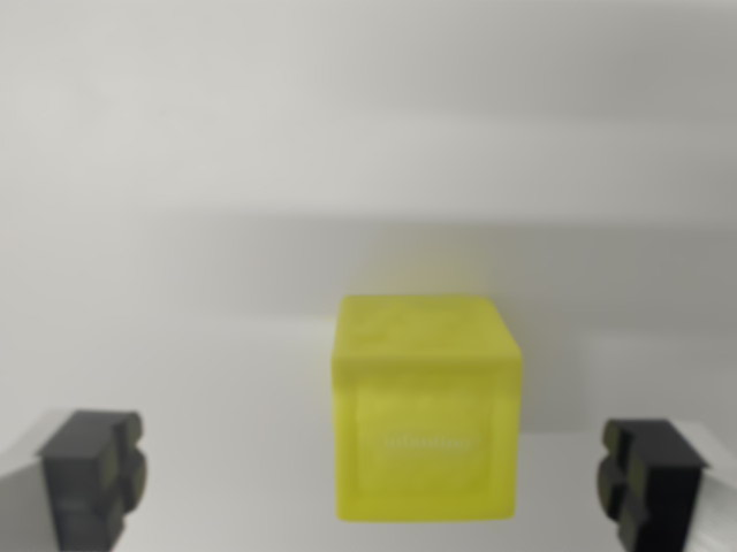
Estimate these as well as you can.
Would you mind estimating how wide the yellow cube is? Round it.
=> Approximately 5 centimetres.
